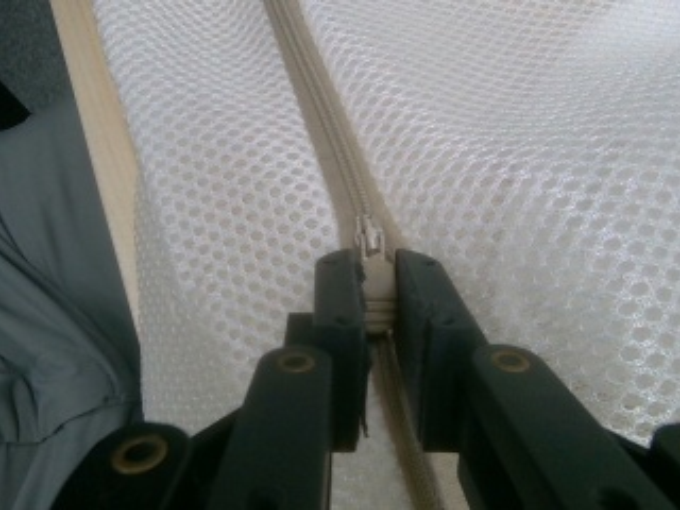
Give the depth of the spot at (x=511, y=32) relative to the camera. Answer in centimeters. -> 16.1 centimeters
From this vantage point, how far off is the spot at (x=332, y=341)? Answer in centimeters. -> 7.3 centimeters
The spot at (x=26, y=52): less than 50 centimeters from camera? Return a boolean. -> false
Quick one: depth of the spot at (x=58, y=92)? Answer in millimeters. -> 910 millimeters
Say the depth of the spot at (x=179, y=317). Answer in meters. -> 0.132 meters
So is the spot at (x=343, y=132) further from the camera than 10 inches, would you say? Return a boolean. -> false
